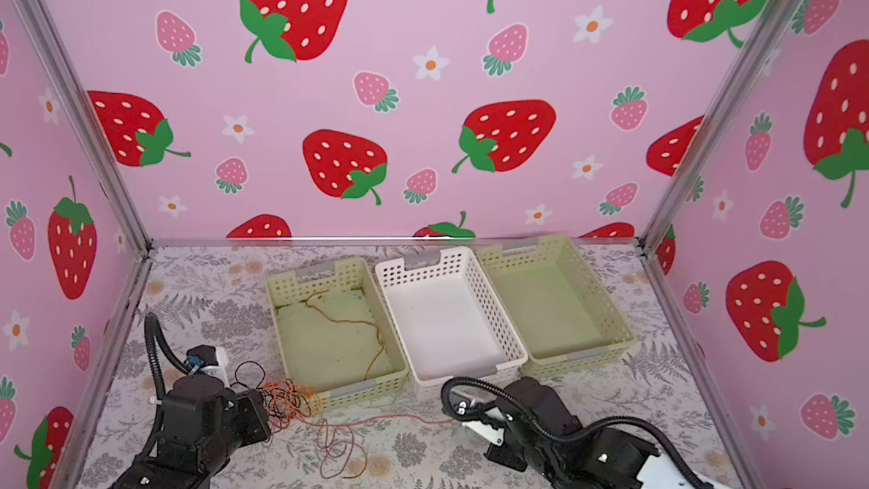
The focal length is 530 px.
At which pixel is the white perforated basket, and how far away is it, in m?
(447, 325), 1.081 m
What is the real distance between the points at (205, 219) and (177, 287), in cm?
17.7
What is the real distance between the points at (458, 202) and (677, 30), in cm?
49.7
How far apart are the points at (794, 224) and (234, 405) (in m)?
0.904
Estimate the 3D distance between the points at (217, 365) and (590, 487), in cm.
47.6
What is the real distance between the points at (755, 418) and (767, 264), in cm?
27.2
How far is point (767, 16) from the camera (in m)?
0.876
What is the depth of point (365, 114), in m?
1.028
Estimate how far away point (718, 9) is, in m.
0.889
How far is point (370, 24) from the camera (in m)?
0.905
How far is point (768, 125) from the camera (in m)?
0.909
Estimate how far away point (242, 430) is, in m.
0.693
